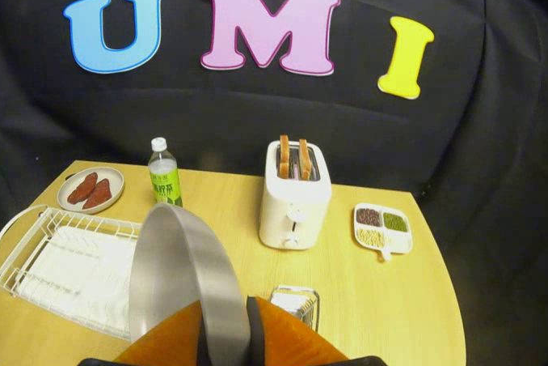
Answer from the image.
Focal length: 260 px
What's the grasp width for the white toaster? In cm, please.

11.6 cm

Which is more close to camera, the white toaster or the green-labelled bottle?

the white toaster

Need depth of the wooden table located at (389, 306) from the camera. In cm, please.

38.9 cm

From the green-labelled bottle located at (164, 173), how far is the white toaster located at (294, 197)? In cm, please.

24.8 cm

